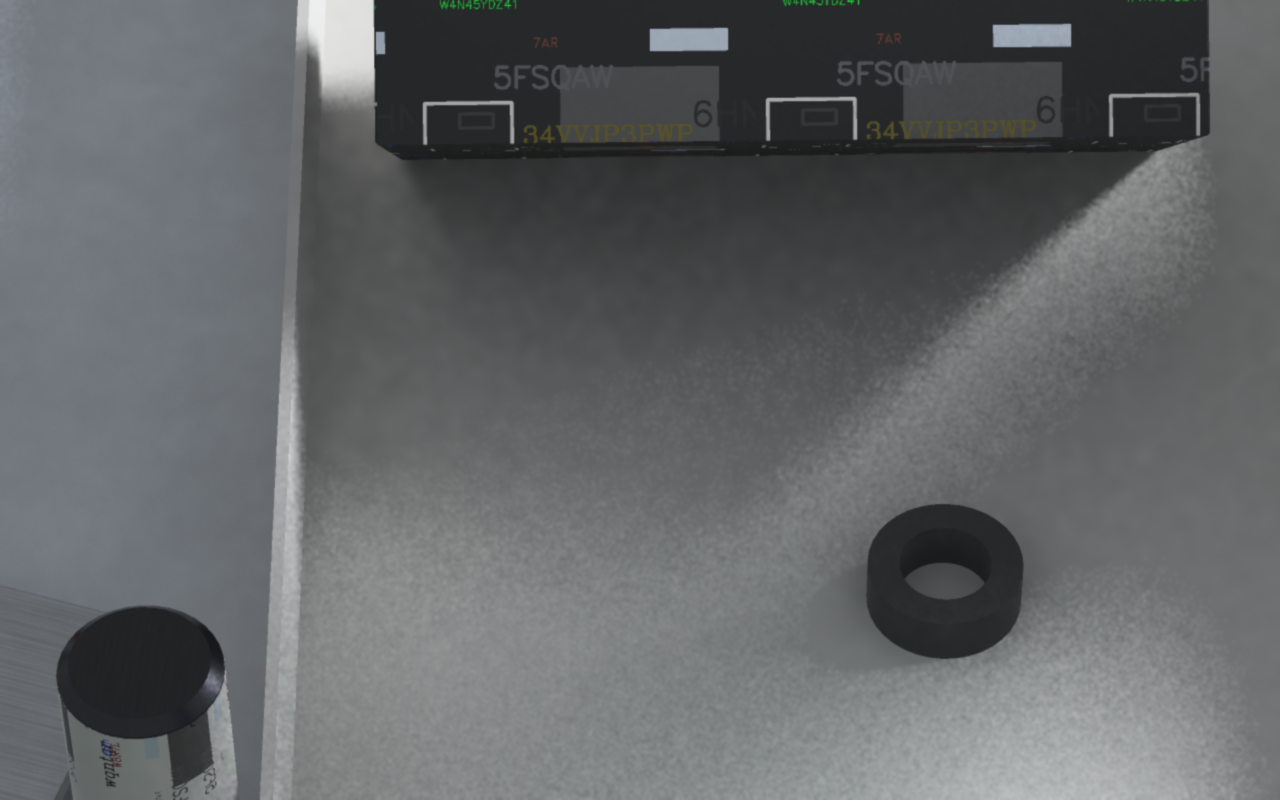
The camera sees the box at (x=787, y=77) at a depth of 186 cm.
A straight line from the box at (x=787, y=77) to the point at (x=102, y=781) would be 34 cm long.
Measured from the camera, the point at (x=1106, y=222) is 202 cm away.
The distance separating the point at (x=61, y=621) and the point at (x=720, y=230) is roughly 30 cm.
